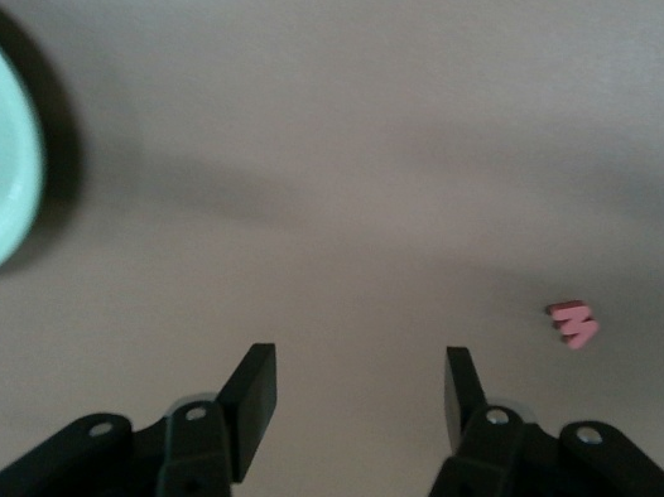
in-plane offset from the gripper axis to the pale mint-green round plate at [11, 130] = 8.7 in left and 3.6 in up.
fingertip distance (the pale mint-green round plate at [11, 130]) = 10.9 in.
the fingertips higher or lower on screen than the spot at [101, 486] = Higher.
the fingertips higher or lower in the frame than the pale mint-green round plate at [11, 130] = Lower.
